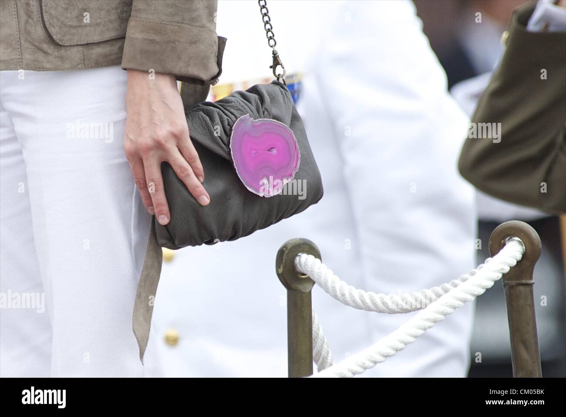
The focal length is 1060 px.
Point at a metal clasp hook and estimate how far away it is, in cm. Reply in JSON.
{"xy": [275, 68], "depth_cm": 129.8}
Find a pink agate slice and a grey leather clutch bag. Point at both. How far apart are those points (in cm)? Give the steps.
Pink agate slice: at (264, 154), depth: about 122.9 cm
Grey leather clutch bag: at (224, 177), depth: about 120.6 cm
Gap across the image: about 5.2 cm
Depth gap = 122.9 - 120.6 = 2.3 cm
Straight-line distance = sqrt(gap across the image^2 + depth gap^2) = sqrt(5.2^2 + 2.3^2) = 5.7 cm
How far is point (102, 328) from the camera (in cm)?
118.8
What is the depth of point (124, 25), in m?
1.185
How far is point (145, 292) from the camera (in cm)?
118.6
